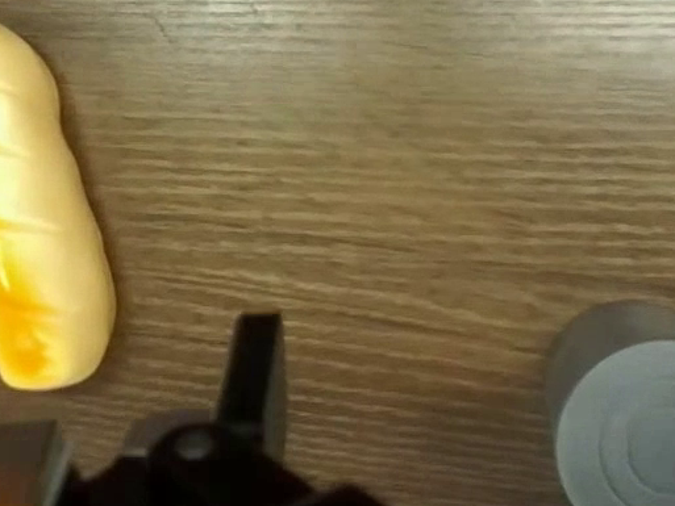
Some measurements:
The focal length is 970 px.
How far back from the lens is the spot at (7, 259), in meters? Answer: 0.258 m, roughly.
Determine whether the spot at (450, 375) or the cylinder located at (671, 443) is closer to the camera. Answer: The nearer one is the cylinder located at (671, 443).
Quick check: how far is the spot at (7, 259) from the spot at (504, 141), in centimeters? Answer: Around 13.5 cm, point to point.
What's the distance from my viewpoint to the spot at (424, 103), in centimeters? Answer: The depth is 26.0 cm.
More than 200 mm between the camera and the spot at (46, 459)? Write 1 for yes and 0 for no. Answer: 0
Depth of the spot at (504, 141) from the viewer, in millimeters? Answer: It's about 256 mm away.
